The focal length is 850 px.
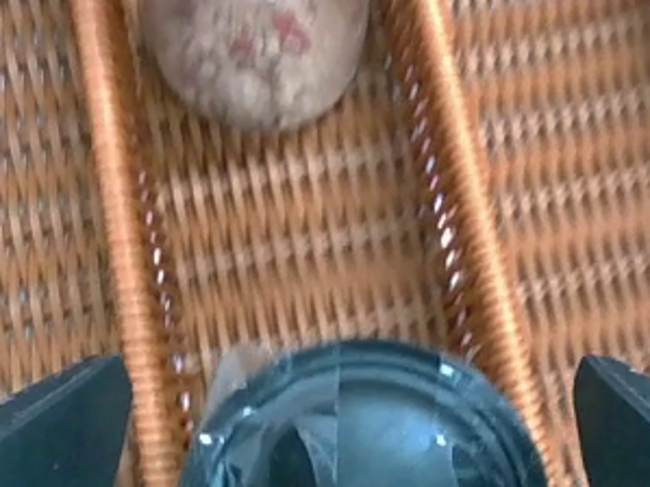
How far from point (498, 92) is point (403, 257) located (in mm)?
63

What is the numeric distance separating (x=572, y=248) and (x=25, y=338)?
16.4 cm

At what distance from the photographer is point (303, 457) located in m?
0.124

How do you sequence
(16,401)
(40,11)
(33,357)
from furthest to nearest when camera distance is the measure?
1. (40,11)
2. (33,357)
3. (16,401)

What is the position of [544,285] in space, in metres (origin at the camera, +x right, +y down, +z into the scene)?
(0.068, 0.013, 0.256)

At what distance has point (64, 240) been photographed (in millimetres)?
250

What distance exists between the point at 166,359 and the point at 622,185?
0.152m

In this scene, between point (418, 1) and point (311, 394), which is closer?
point (311, 394)

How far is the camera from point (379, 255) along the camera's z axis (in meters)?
0.253

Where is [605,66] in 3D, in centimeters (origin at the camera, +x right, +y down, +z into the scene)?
(9.1, -5.7, 27.1)

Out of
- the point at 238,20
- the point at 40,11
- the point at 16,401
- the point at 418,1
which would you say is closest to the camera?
the point at 16,401

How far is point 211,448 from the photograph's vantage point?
5.11 inches

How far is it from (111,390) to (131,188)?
67mm

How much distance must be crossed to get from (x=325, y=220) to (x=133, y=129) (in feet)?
0.205

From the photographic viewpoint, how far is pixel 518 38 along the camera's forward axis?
27.2 cm

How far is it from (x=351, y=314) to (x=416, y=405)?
0.407ft

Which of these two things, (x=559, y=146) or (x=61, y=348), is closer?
(x=61, y=348)

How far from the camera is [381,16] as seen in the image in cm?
26.2

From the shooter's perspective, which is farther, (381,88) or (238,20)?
(381,88)

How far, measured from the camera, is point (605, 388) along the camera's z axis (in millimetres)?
129

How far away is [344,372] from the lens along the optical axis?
5.12 inches

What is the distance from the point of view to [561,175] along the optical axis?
264mm

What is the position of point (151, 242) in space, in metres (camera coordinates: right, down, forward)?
(-0.044, 0.000, 0.218)
